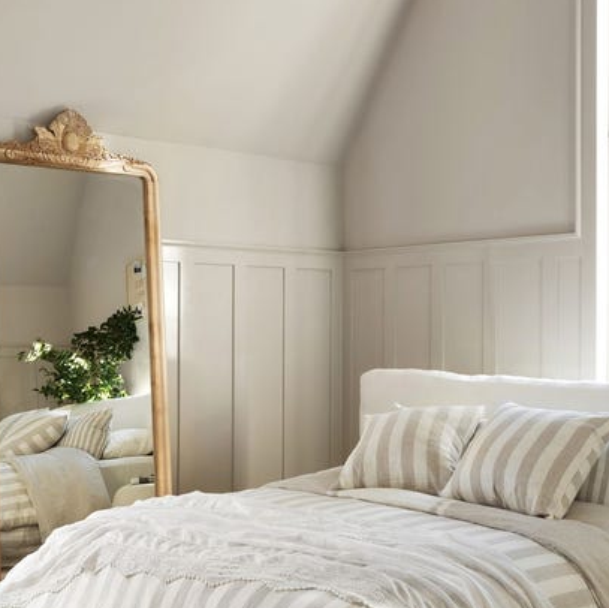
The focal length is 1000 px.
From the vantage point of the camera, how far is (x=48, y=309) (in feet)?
14.8

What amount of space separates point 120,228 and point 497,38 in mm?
2022

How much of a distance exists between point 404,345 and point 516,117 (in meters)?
1.34

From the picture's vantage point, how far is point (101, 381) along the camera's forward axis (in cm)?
466

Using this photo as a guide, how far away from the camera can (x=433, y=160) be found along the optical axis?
5152 millimetres

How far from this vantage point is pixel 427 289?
516 centimetres

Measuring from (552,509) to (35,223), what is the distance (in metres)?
2.67

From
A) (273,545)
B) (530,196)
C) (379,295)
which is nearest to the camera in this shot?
(273,545)

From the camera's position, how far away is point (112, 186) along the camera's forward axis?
4.81m

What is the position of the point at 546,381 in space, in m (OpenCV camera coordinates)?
(0.97, 0.31, 3.92)

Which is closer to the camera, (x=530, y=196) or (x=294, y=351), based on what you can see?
(x=530, y=196)

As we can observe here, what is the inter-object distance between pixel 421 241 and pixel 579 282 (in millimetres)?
1090

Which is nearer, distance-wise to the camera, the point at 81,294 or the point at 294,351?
the point at 81,294

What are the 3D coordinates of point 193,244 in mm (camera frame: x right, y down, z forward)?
(-562, -301, 5150)

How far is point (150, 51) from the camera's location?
472 centimetres

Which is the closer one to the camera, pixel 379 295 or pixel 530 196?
pixel 530 196

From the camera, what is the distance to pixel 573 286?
14.4 feet

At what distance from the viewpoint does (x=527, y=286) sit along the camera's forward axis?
4.60 meters

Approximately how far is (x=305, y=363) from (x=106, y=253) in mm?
1374

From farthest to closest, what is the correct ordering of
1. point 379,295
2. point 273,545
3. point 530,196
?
point 379,295
point 530,196
point 273,545

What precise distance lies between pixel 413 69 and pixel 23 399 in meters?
2.58

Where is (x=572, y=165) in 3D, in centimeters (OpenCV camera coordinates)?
(120, -62, 440)

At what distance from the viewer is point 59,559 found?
120 inches
